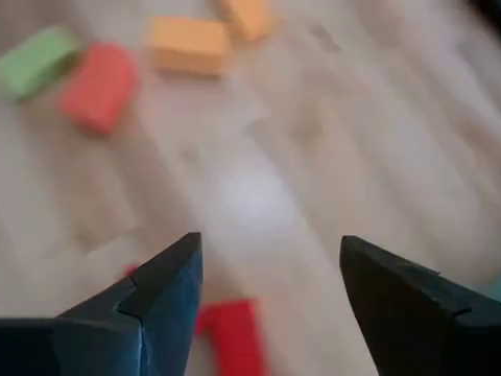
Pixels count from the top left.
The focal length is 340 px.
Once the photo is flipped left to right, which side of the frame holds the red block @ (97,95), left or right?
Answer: right
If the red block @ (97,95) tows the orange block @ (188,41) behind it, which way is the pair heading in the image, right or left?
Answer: left
